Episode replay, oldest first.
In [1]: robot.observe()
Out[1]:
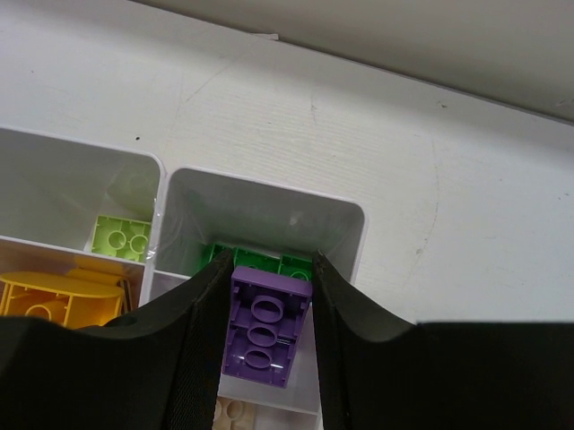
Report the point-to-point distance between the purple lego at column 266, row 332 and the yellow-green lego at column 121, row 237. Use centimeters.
14.3 centimetres
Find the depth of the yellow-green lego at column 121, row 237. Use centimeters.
23.6 centimetres
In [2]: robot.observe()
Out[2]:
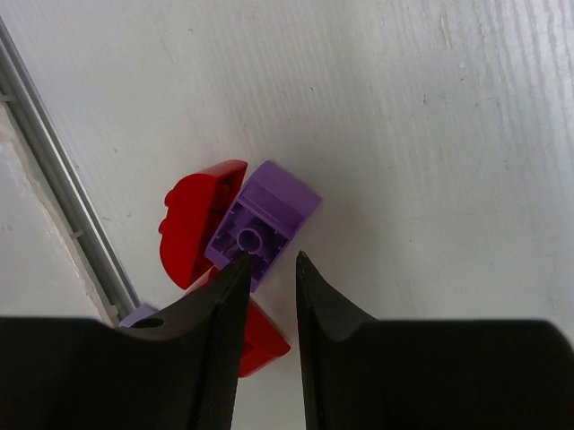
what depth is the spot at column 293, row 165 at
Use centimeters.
16.4 centimetres
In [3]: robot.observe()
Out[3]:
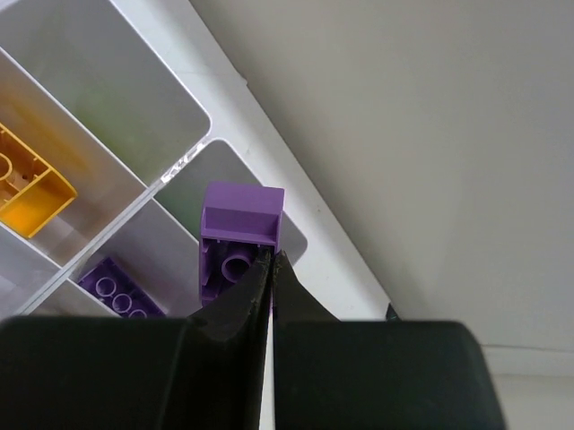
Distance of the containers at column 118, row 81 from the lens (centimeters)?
19.3 centimetres
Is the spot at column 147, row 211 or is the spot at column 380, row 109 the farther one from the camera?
The spot at column 380, row 109
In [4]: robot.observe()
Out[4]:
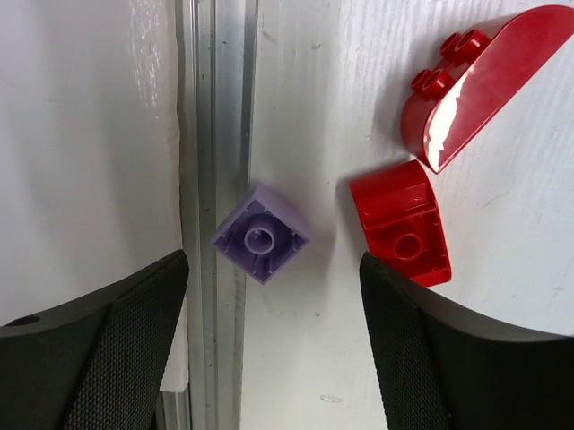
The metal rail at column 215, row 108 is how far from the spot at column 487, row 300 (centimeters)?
17.0 centimetres
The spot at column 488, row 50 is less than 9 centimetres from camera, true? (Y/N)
N
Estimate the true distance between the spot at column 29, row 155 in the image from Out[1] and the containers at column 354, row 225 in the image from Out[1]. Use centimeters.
16.7 centimetres
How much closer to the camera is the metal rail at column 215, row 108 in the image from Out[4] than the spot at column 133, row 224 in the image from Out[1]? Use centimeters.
8.4 centimetres
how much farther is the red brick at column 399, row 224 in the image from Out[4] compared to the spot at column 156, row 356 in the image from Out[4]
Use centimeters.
3.4 centimetres
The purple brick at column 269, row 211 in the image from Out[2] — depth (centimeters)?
15.3 centimetres
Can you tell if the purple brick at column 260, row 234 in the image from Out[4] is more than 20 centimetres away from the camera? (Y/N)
N
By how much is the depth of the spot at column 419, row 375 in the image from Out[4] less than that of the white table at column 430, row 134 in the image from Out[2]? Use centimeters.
5.9 centimetres
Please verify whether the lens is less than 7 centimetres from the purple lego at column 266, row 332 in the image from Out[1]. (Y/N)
N
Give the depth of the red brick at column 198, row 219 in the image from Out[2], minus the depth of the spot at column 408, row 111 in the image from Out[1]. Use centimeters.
-19.0 centimetres
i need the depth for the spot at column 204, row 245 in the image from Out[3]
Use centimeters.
14.4 centimetres
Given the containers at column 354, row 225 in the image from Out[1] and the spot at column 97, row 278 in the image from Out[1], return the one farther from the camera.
The spot at column 97, row 278 in the image from Out[1]
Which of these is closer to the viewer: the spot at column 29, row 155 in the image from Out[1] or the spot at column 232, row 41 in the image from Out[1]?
The spot at column 29, row 155 in the image from Out[1]
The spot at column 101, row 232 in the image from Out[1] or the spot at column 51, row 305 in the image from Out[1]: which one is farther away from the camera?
The spot at column 101, row 232 in the image from Out[1]
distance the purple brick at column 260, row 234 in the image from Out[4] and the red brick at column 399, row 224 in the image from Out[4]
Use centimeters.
6.1 centimetres
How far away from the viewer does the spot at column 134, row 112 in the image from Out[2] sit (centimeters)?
18.3 centimetres
